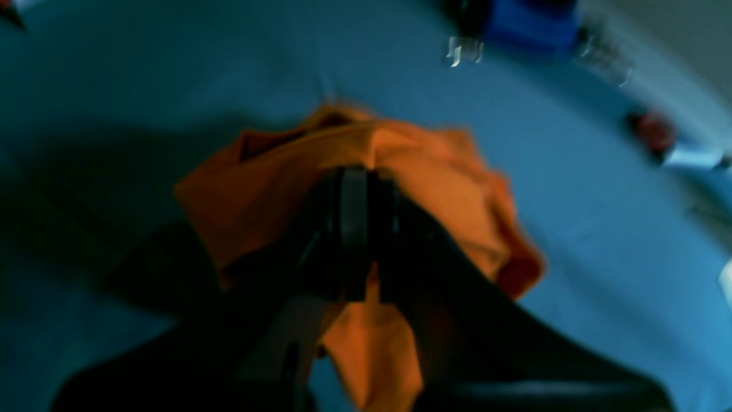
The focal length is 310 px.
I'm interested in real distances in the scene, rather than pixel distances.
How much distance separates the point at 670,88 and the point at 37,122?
2.270 ft

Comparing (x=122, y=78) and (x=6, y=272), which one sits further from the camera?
(x=122, y=78)

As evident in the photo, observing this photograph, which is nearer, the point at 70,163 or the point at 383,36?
the point at 70,163

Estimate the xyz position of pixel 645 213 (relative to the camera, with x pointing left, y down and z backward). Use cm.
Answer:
(-29.4, 0.8, -32.7)

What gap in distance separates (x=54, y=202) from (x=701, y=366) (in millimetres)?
549

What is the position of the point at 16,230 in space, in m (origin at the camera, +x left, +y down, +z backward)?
(0.236, 0.016, -0.207)

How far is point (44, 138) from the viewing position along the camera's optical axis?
23.2 centimetres

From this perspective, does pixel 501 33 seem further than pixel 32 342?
Yes

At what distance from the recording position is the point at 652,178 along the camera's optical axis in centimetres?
34.9

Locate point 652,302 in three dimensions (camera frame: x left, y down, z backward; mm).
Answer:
(-267, 90, -289)

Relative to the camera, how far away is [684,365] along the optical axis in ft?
0.900

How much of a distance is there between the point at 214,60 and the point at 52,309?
0.225 meters

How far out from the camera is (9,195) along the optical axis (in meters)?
0.214

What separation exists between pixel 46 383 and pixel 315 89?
0.284 meters

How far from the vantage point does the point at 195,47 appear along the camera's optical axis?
0.285 meters

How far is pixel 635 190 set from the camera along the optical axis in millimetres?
336

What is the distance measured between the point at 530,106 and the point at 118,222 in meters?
0.399

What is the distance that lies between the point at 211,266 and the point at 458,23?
373 mm

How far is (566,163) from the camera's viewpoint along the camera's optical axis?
328 mm

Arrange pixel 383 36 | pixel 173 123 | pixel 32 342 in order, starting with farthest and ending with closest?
pixel 383 36 > pixel 173 123 > pixel 32 342

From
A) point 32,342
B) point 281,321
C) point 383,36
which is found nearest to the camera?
point 281,321

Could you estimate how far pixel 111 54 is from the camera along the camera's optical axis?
0.873 feet

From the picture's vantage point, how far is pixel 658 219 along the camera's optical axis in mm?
328
